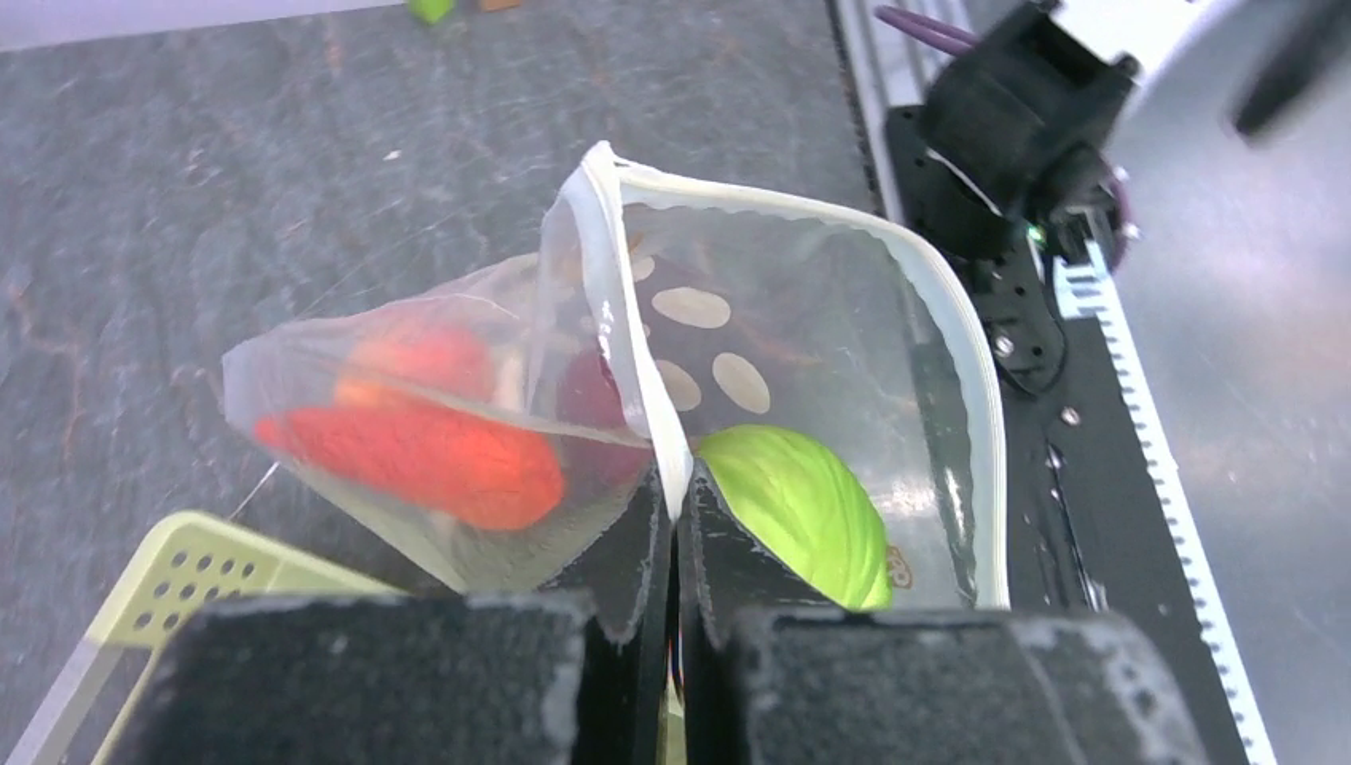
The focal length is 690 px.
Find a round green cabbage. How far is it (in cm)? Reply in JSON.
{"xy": [795, 494], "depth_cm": 21.7}
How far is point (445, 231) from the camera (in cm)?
46.2
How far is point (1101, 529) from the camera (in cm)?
37.3
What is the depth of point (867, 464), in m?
0.40
